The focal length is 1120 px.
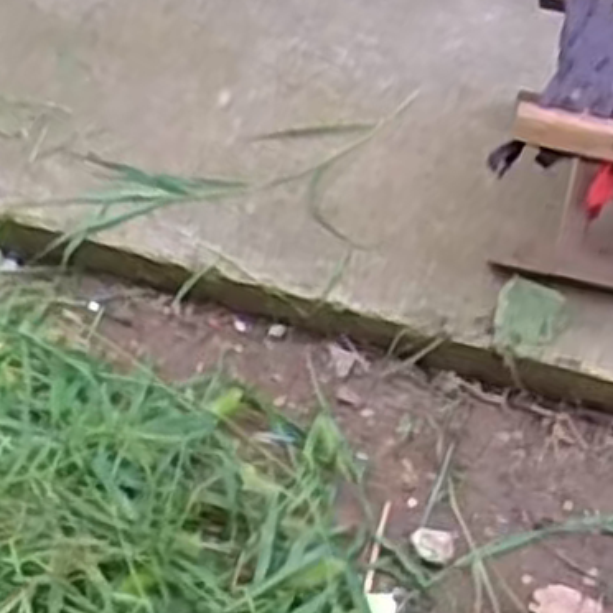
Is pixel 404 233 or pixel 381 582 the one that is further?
pixel 404 233

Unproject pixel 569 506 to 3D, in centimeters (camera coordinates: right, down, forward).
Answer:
(21.5, 16.4, 89.4)

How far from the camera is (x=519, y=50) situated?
1276 mm

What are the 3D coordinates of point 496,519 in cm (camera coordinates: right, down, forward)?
(15.3, 17.3, 88.8)

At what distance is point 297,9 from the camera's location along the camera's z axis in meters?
1.32

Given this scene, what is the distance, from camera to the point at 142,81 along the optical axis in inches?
47.51

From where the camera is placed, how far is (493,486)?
912 mm

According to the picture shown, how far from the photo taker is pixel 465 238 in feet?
3.40

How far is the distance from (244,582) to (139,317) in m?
0.29

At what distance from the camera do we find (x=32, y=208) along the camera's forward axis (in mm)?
1082

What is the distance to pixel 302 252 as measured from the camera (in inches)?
40.83

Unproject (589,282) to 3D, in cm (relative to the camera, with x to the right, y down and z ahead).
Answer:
(25.3, -2.2, 99.1)

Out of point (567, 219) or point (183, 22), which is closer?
point (567, 219)

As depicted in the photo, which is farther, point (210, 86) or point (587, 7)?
point (210, 86)

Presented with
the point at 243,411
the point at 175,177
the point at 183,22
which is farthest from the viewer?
the point at 183,22

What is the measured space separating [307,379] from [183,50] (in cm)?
44.8

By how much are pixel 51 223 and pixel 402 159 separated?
1.109 ft

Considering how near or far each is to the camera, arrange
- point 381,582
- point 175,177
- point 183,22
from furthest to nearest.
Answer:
1. point 183,22
2. point 175,177
3. point 381,582

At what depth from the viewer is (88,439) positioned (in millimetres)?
904

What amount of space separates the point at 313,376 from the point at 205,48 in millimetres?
447

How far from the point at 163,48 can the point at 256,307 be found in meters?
0.36

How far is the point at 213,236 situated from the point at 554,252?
1.023 feet

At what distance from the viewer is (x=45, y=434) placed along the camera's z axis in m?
0.92
